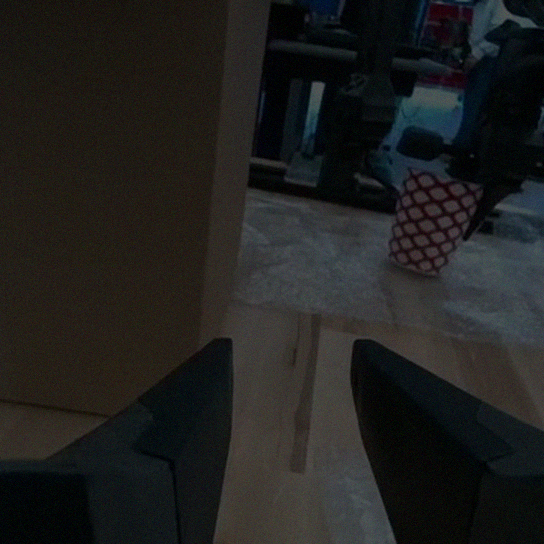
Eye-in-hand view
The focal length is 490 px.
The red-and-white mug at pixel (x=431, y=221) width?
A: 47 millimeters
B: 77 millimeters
B
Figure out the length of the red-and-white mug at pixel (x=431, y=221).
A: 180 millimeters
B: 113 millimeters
B
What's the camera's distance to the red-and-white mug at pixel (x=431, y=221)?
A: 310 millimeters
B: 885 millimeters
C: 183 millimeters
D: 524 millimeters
D
